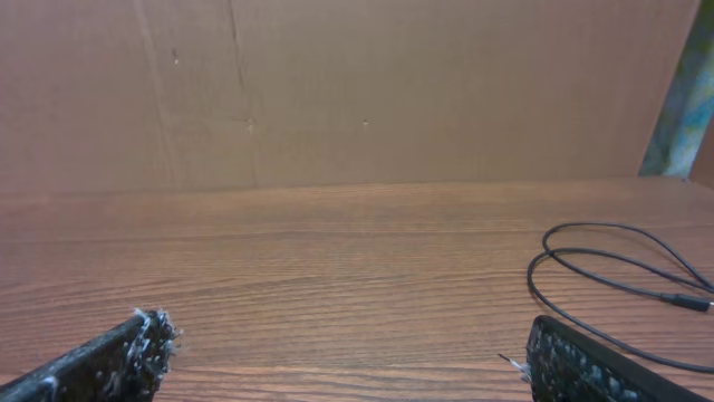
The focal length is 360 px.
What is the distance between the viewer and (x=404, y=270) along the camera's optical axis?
410mm

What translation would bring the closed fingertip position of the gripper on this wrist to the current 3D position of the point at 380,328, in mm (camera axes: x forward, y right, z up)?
(239, 25, -85)

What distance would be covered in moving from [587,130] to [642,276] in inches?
11.57

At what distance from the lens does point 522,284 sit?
0.380 metres

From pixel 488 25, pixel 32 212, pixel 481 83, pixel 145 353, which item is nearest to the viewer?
pixel 145 353

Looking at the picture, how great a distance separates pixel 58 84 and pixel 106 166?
0.477ft

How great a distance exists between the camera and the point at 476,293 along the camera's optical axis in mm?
371

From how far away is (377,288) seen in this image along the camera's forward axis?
0.386 m

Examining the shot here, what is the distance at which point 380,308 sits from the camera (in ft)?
1.173

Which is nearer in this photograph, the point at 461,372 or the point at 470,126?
the point at 461,372

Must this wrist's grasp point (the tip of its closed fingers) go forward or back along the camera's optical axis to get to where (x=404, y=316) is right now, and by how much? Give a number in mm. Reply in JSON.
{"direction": "forward", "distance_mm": 252}

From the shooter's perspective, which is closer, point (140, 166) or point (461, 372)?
point (461, 372)

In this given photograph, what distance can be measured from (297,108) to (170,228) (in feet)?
0.869

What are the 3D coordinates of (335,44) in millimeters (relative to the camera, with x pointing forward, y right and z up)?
(543, -28, 233)

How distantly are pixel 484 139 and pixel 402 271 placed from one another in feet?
1.007

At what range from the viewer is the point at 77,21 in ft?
1.768

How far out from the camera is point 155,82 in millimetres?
573

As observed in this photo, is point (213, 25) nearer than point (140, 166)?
Yes

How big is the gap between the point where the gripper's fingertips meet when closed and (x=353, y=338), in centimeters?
24.8

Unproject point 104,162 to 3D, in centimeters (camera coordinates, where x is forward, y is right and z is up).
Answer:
(63.2, -44.0, 6.5)

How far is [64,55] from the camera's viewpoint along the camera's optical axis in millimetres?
559

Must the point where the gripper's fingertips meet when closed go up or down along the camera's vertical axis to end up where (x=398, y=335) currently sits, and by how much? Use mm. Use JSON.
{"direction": "down", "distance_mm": 88}

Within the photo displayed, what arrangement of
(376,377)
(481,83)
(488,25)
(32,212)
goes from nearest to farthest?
(376,377) < (488,25) < (481,83) < (32,212)

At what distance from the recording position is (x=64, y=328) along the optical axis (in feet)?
1.152

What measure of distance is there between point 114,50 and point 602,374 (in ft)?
2.275

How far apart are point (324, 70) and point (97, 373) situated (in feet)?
1.785

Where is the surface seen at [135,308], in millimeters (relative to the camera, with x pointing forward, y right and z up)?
(373, -227, -114)
